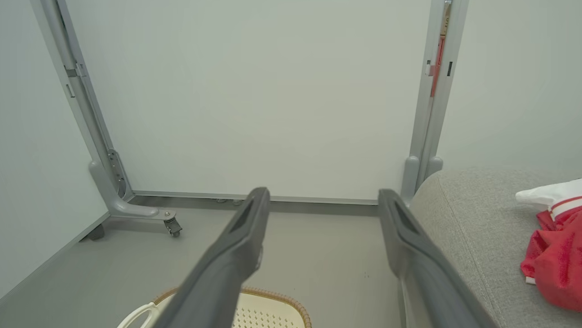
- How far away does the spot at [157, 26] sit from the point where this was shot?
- 0.760 meters.
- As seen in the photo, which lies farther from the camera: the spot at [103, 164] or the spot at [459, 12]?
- The spot at [103, 164].
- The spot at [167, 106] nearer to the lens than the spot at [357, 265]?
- No.
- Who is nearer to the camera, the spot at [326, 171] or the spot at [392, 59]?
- The spot at [392, 59].
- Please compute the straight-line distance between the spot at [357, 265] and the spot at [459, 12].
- 0.680 meters.
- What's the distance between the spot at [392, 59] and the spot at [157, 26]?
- 0.623 meters.
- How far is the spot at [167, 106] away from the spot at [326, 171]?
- 0.517 meters.
